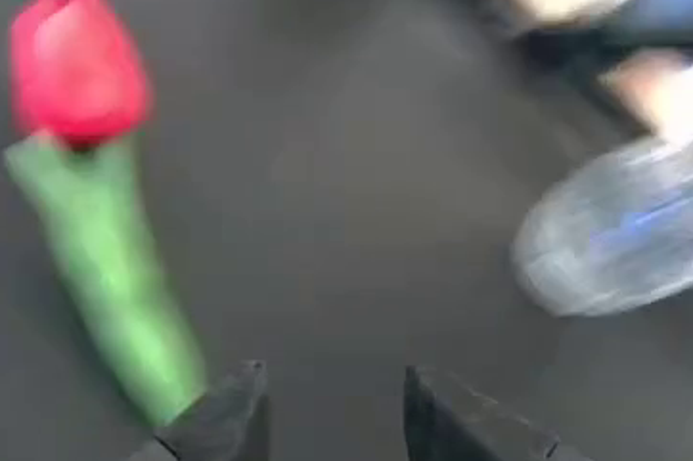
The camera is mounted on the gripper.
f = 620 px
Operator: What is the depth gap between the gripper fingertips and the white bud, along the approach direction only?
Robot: Not in view.
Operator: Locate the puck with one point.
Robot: Not in frame.
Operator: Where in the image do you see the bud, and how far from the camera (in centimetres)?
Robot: [71, 62], 19.2 cm
